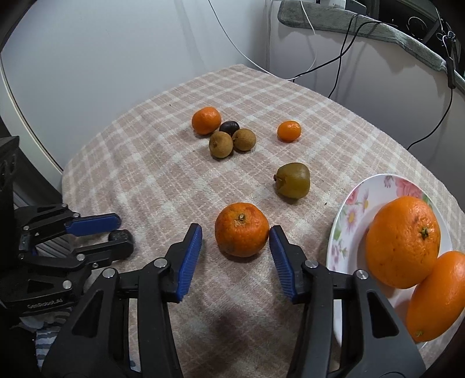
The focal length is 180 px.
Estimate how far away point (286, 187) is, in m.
0.147
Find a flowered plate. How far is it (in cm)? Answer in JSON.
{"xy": [377, 190], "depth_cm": 12.4}
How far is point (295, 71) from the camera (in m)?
0.421
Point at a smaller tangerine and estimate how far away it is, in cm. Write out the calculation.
Pixel: (289, 130)
Edges: (289, 120), (289, 142)
Span in the image = 142 − 120 = 22 px
Actual span ≈ 2.6 cm
Distance = focal length × actual span / span in the image = 180 × 2.6 / 22 = 21.3 cm
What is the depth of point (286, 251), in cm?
9.0
